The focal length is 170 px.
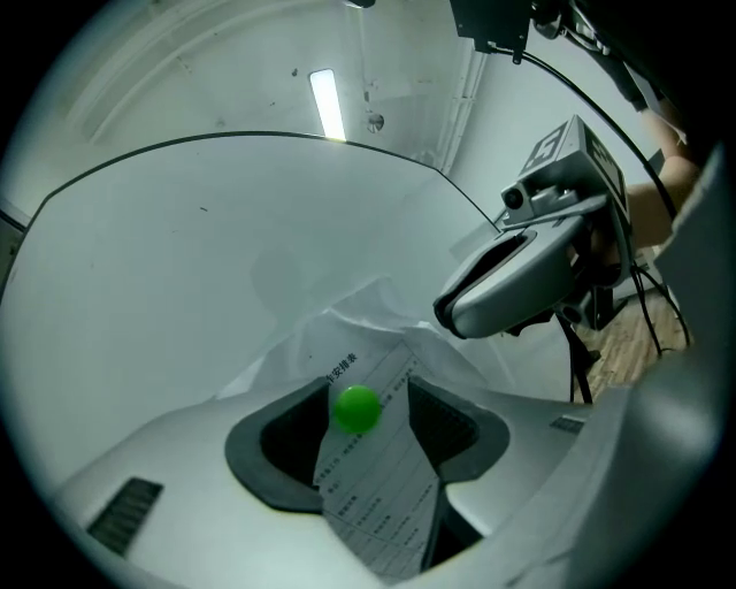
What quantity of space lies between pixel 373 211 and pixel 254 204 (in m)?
0.15

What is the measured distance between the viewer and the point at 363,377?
0.369ft

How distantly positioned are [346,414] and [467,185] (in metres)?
3.38

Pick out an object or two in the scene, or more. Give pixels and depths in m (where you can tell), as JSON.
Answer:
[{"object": "paper", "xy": [385, 484]}, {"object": "magnet", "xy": [358, 408], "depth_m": 0.102}]

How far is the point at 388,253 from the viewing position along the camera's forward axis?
0.630 ft

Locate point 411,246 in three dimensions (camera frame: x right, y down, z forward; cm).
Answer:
(5.7, -6.1, 21.8)

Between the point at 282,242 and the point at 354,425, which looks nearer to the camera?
the point at 354,425

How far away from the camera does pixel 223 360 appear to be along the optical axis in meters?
0.09

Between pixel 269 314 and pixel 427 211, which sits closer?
pixel 269 314

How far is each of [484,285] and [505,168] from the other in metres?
3.02

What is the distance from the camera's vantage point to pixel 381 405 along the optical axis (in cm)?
10.7

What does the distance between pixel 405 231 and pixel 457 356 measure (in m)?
0.17

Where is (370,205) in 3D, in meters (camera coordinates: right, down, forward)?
(0.005, -0.127, 0.233)

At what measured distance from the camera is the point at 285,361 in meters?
0.10

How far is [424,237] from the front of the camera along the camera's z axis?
24.6 cm

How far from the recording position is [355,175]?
0.27 metres

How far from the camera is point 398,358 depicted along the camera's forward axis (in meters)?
0.13

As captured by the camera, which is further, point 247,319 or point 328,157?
point 328,157
